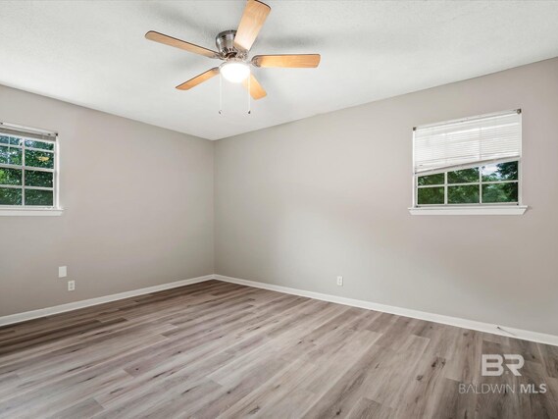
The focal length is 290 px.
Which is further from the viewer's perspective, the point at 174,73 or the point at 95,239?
the point at 95,239

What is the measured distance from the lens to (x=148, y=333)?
2.92 metres

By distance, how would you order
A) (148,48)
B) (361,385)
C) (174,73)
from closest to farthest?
(361,385) → (148,48) → (174,73)

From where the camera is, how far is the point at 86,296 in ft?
12.3

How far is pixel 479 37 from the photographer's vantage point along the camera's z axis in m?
2.47

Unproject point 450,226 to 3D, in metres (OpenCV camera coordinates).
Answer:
(1.86, 0.18, 3.30)

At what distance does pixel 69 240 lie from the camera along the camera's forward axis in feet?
11.8

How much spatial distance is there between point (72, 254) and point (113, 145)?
5.14 ft

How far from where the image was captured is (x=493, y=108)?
3105 millimetres

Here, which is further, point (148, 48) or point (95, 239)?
point (95, 239)

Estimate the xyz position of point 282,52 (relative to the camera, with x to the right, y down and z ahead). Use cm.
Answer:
(3, -141, 265)

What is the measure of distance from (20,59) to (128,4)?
147 cm

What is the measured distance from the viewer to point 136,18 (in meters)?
2.12

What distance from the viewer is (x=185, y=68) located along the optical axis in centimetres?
285

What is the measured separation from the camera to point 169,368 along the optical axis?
7.43 ft

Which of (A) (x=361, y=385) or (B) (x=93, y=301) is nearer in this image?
(A) (x=361, y=385)

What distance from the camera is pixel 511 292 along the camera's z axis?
299 centimetres

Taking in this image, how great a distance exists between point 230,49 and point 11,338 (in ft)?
11.1

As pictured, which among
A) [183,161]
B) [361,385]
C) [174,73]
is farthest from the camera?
[183,161]

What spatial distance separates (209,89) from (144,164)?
5.99ft

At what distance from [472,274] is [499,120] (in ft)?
5.25

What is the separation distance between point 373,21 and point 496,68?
1624mm

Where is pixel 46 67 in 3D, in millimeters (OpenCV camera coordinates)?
(-2235, -1365, 2731)
